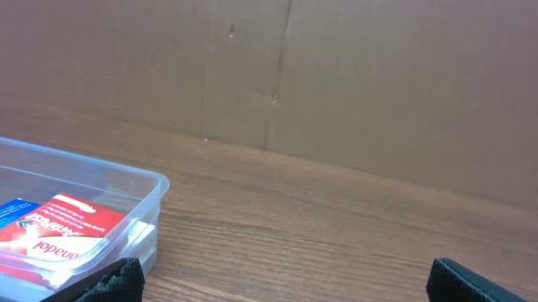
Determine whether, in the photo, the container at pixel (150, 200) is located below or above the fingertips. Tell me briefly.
The container at pixel (150, 200) appears above the fingertips in the photo.

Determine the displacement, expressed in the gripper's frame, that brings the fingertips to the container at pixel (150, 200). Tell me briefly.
Go 11.5 cm left, 6.6 cm down and 15.3 cm forward.

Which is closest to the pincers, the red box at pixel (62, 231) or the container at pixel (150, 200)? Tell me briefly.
The container is nearer.

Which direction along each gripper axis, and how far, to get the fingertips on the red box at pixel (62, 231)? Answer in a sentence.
Move the gripper 18.2 cm left, 8.1 cm down and 12.9 cm forward.

